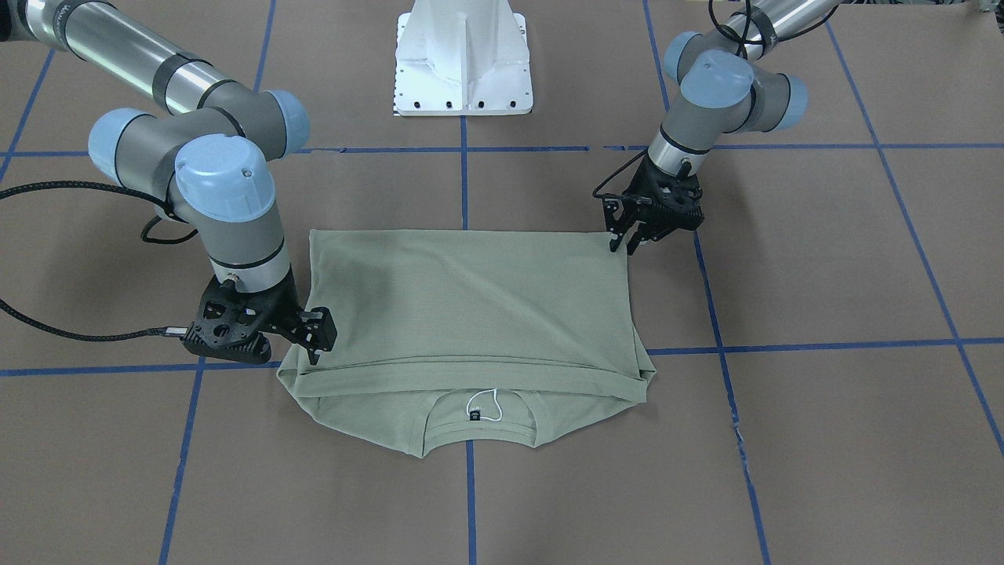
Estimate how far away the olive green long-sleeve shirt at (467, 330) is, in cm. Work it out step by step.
Edges: (467, 230), (467, 430)
Actual size ≈ 32.8 cm
Apparent size = 430 - 230 = 200 px
Focal length ≈ 540 px
Distance = focal length × actual size / apparent size = 540 × 32.8 / 200 = 88.6 cm
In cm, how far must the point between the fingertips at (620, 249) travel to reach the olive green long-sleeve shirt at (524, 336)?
22.3
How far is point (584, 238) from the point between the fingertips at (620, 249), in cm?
6.2
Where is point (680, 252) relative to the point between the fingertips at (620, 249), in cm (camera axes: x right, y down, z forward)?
10.8, 0.3, 2.1
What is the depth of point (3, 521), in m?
0.71
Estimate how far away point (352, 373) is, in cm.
80.3
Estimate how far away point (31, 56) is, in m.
1.03
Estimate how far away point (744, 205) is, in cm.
97.2
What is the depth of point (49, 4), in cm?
64.4
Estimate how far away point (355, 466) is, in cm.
76.0
